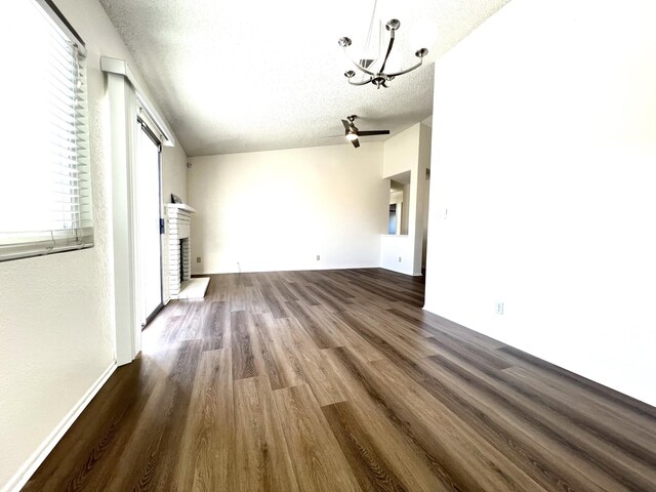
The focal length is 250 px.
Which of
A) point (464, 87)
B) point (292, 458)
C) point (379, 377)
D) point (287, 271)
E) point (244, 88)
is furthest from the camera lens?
point (287, 271)

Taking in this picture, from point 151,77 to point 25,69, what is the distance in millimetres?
2058

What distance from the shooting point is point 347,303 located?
125 inches

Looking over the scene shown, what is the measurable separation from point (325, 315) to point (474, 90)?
2.70 metres

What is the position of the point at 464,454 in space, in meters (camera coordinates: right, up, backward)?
(0.58, -0.88, -1.05)

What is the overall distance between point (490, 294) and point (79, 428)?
287 cm

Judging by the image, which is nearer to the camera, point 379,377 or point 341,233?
point 379,377

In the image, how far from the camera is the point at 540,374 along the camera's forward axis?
1.68 meters

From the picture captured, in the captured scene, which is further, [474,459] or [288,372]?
[288,372]

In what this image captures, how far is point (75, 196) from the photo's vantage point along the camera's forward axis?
4.21ft

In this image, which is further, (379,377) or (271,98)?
(271,98)

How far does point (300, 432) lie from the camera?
3.81ft

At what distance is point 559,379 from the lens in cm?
162

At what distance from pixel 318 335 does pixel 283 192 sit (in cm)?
395

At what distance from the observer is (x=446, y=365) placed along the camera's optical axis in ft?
5.80

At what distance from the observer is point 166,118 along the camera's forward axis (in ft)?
11.3

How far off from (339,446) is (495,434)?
73 cm

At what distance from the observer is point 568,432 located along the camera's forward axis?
1.19 metres

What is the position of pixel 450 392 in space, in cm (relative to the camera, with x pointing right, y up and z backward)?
(72, -86, -147)

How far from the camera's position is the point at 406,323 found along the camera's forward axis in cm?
254

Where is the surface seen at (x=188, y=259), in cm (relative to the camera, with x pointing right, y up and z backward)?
(-253, -25, -452)

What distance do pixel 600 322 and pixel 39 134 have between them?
3142mm

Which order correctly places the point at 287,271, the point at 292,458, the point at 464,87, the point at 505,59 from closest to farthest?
the point at 292,458 < the point at 505,59 < the point at 464,87 < the point at 287,271
